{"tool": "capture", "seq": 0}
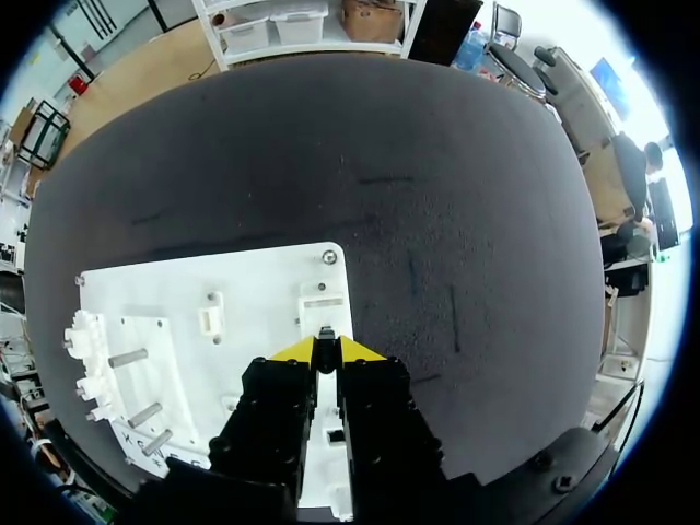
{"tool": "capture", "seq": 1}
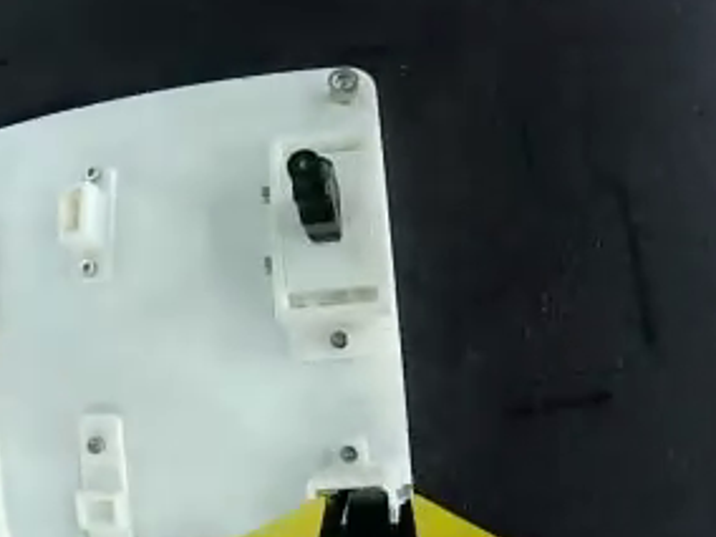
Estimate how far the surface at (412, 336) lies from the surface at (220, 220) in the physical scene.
0.068 m
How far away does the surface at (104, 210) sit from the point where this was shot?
0.157 m
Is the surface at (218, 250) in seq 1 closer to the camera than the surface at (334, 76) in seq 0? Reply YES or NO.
YES
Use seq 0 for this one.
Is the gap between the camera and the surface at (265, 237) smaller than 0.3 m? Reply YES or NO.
YES
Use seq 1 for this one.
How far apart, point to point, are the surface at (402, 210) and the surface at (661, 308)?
0.094 m
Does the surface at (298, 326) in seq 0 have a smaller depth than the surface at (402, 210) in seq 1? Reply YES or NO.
YES
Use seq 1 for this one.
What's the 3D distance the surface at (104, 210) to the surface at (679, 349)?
0.195 m
